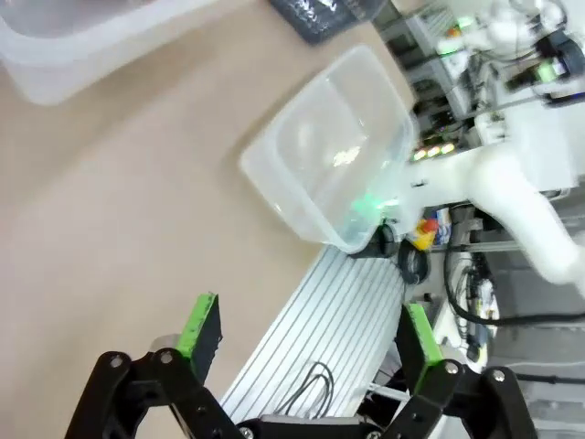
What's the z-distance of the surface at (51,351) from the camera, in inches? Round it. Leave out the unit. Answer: 11
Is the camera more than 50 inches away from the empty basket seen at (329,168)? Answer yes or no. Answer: No.
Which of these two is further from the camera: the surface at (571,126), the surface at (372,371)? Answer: surface at (571,126)
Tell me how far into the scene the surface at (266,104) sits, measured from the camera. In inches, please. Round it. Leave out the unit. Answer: 19
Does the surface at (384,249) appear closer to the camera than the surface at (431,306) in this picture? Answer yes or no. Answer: Yes.
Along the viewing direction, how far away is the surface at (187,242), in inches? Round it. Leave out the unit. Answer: 15
